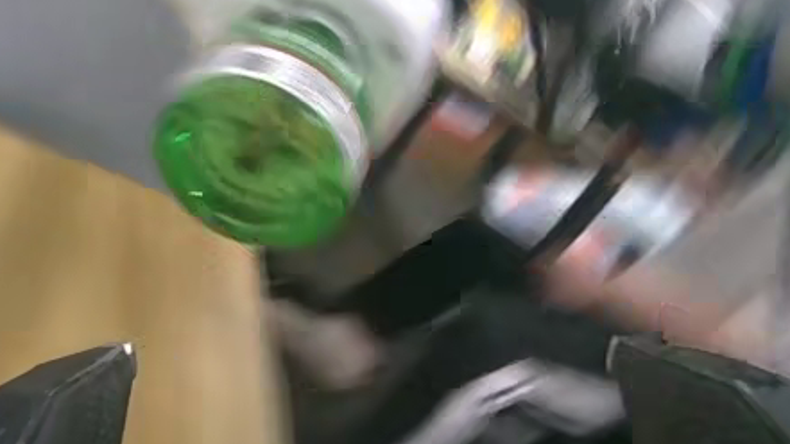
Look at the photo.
The green liquid bottle: how wide? Answer in meters.
Answer:
It measures about 0.04 meters.
How far is the green liquid bottle from me, looking through this camera? Answer in meters.
Answer:
The green liquid bottle sits about 0.15 meters away.
